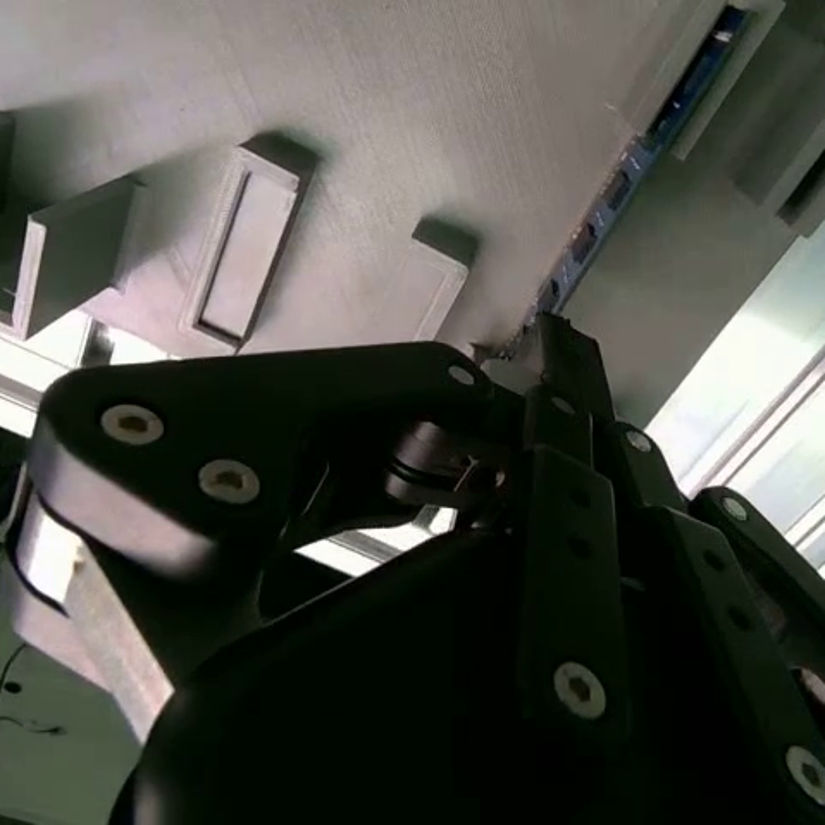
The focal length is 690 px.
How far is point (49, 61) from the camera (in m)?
0.167
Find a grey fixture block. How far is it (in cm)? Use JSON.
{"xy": [269, 178], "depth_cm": 16.8}
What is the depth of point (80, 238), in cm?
16.6
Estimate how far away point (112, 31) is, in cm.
16.2
